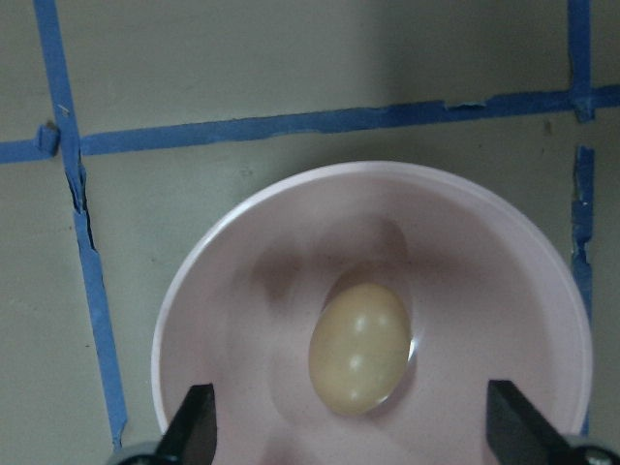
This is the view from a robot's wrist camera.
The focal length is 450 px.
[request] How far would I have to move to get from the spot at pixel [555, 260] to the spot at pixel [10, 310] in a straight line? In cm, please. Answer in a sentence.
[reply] The 3D distance between the spot at pixel [555, 260] and the spot at pixel [10, 310] comes to 24.7 cm.
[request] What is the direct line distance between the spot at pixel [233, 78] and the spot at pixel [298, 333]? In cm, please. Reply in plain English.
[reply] Straight-line distance, the spot at pixel [233, 78] to the spot at pixel [298, 333]: 12.3 cm.
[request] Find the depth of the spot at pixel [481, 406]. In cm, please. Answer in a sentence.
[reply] The distance from the camera to the spot at pixel [481, 406] is 19.1 cm.
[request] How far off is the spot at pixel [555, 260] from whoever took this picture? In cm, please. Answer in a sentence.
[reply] From the viewpoint of this photo, the spot at pixel [555, 260] is 14.5 cm away.
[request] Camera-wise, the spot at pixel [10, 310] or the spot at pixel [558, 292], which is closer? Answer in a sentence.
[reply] Looking at the spot at pixel [10, 310] and the spot at pixel [558, 292], what sits nearer the lens is the spot at pixel [558, 292].
